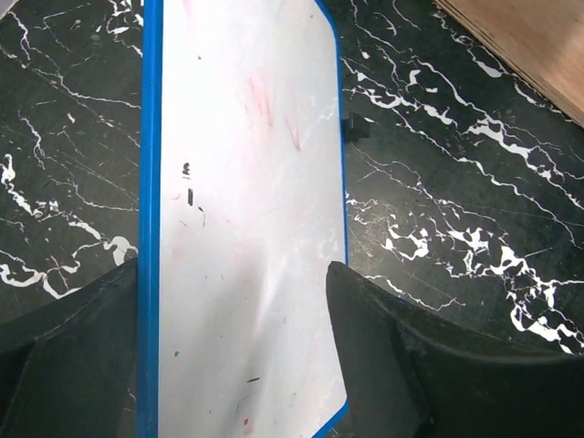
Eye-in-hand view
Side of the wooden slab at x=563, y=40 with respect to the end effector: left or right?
right
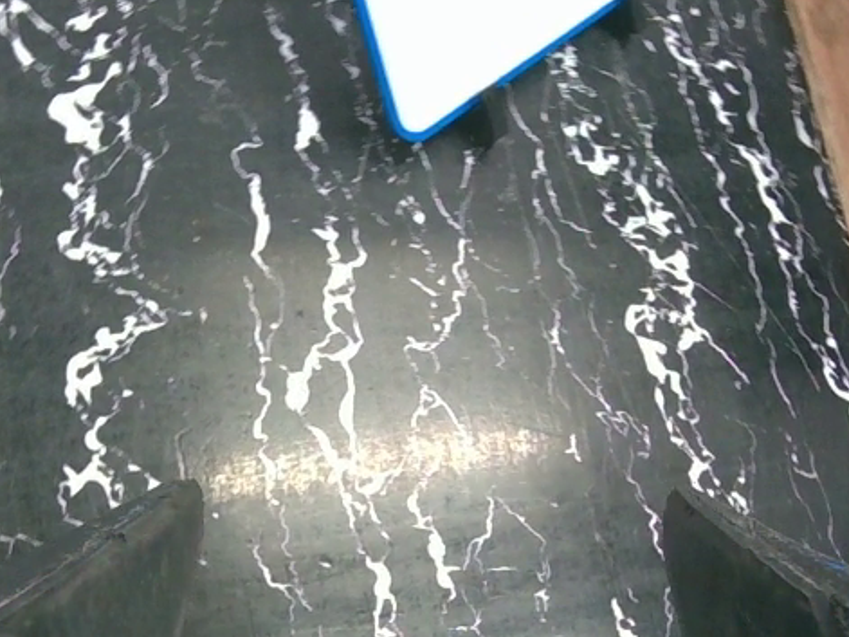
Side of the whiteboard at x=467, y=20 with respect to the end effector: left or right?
right
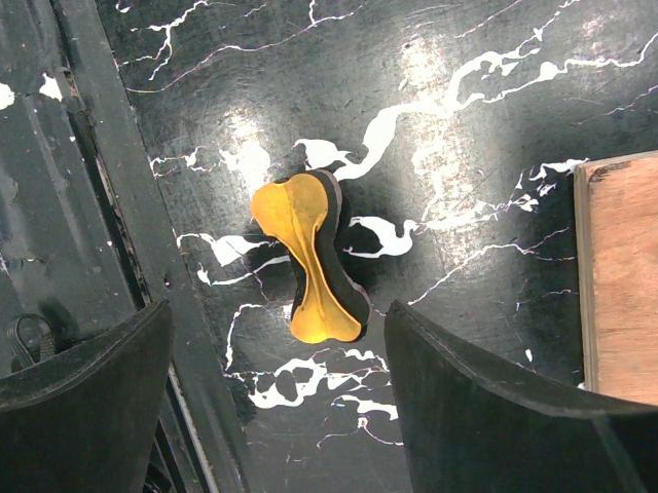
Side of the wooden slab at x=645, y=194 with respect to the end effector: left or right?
right
